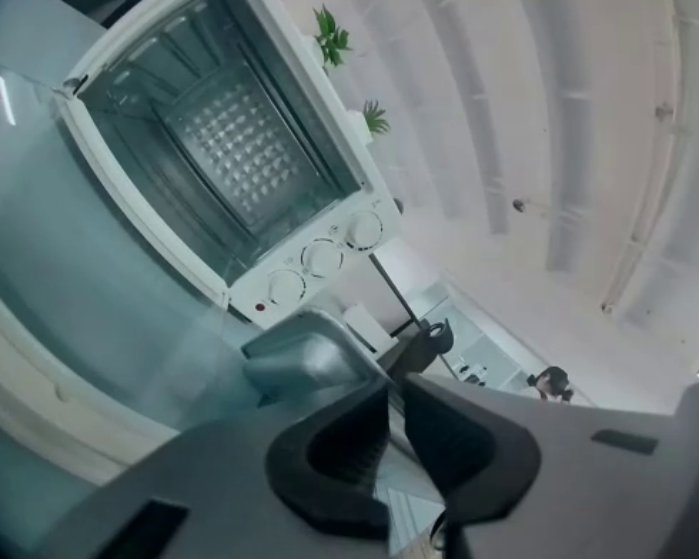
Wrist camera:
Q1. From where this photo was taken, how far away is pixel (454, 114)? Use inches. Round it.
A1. 102

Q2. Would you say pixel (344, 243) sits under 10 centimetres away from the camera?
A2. nope

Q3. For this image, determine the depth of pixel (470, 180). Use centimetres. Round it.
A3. 330

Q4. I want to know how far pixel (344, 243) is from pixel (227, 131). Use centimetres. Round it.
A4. 35

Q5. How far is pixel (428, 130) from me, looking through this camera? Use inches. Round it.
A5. 128

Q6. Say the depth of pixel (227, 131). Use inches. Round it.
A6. 14

